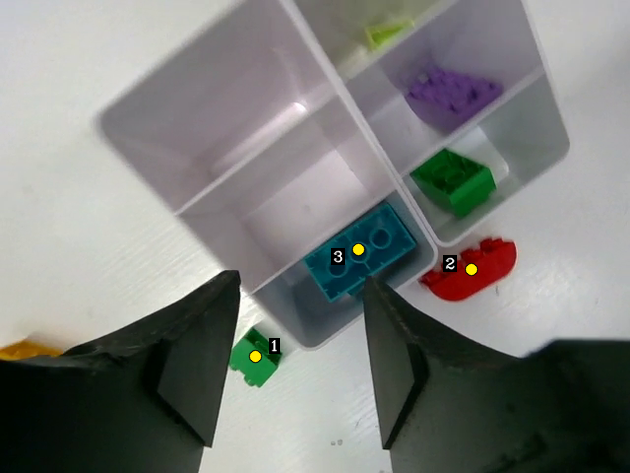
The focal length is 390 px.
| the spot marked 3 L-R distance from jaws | right by 3 centimeters |
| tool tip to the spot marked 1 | 13 centimeters |
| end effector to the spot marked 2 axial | 6 centimeters |
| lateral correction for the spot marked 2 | right |
